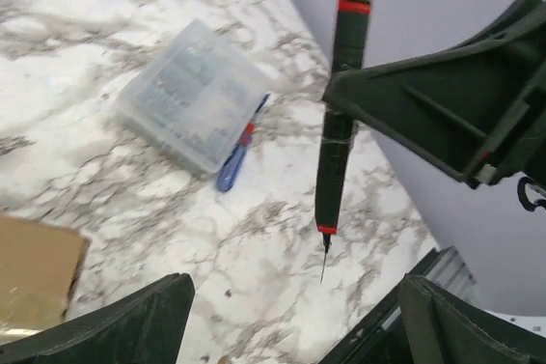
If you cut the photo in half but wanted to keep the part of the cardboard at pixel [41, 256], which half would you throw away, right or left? right
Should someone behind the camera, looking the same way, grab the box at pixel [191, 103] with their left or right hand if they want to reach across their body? right
